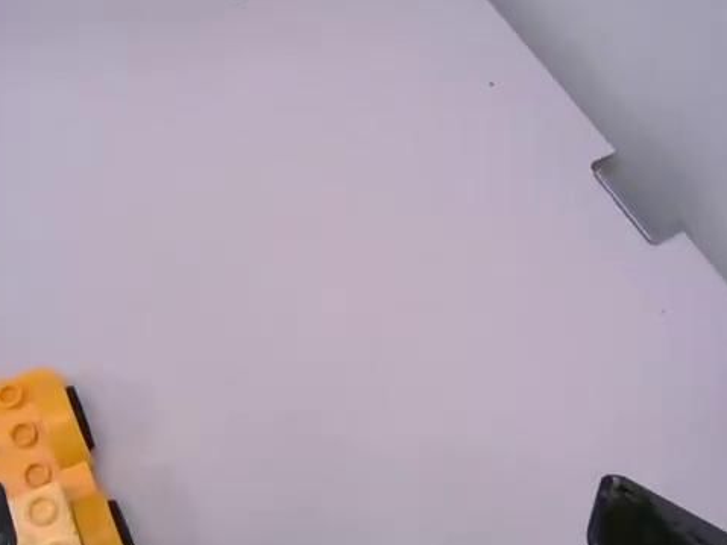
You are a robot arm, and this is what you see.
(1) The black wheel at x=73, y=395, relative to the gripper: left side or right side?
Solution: left
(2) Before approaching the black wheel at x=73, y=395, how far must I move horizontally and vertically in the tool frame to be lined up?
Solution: 90 mm left and 65 mm down
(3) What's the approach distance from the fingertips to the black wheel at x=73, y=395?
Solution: 123 mm
